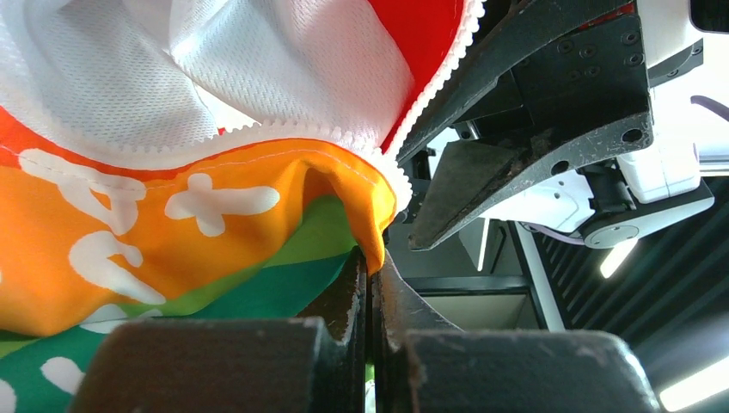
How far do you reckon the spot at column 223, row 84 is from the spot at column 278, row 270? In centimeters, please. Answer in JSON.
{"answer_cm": 6.5}
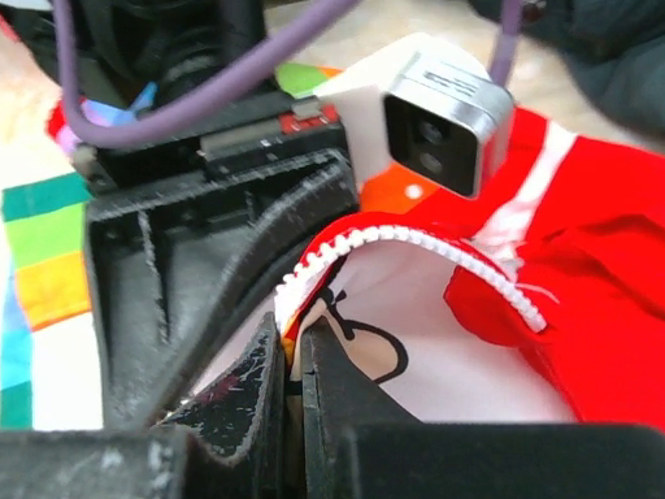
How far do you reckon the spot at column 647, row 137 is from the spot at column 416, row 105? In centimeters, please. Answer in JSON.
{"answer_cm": 25.8}
